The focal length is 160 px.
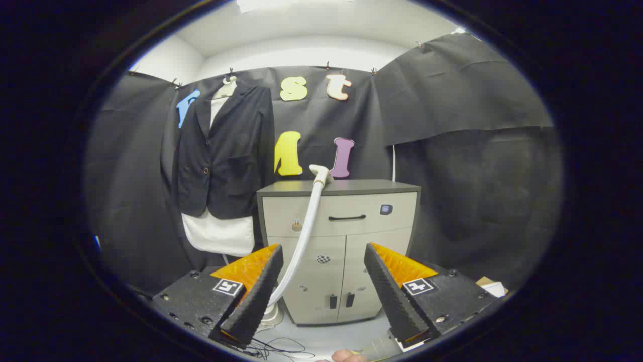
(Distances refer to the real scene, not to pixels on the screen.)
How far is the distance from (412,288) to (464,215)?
0.76 metres

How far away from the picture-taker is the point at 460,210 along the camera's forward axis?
0.56 m

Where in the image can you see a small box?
(493, 286)

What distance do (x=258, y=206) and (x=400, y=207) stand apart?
1.457 feet

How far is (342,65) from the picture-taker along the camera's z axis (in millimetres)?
979

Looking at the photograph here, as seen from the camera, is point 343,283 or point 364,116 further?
point 364,116

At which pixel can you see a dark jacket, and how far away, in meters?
(224, 151), 0.487 meters

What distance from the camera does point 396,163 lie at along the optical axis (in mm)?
1054

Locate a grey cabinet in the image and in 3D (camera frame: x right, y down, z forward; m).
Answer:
(341, 236), at (0.049, 0.172, 0.489)

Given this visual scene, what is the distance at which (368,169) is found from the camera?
3.588 ft

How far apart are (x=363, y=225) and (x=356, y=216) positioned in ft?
0.15

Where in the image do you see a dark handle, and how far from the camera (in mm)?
(346, 217), 484 mm

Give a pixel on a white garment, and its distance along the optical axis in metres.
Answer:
(218, 234), 0.494 metres

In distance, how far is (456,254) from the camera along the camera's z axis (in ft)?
1.80

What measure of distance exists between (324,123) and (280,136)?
29.8cm

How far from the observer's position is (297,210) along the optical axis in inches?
18.13

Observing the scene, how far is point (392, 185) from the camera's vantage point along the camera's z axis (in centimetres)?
58.4

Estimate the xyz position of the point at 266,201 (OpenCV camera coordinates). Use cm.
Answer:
(-16.6, 4.6, 44.5)

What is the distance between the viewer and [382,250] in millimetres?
125

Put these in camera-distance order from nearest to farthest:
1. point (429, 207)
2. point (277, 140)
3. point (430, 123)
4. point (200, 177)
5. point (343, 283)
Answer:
point (200, 177), point (343, 283), point (430, 123), point (429, 207), point (277, 140)

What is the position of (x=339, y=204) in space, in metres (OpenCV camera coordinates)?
(0.040, 0.058, 0.477)

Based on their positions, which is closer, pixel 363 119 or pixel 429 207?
pixel 429 207
